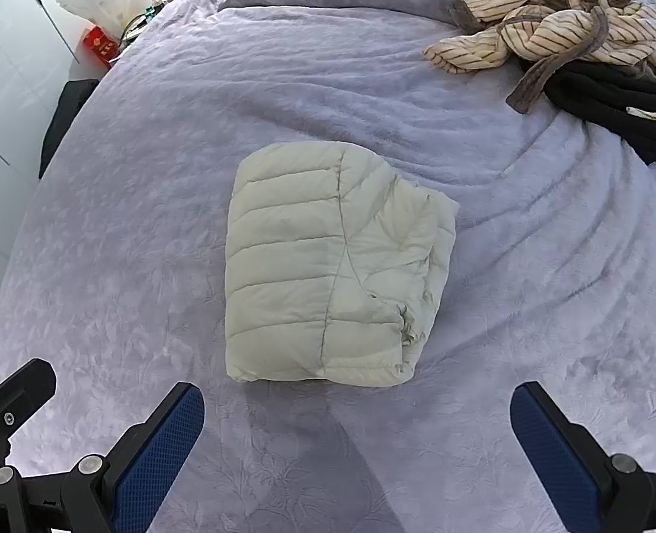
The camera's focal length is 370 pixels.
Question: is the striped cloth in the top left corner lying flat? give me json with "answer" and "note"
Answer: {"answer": "no", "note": "the striped cloth is in the top right corner, and it's bunched up rather than flat"}

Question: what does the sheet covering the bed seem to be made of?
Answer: soft, plush fabric

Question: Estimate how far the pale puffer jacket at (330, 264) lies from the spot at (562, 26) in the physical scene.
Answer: 0.622 m

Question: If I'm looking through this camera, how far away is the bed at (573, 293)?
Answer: 0.415 m

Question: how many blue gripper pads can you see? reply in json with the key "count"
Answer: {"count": 2}

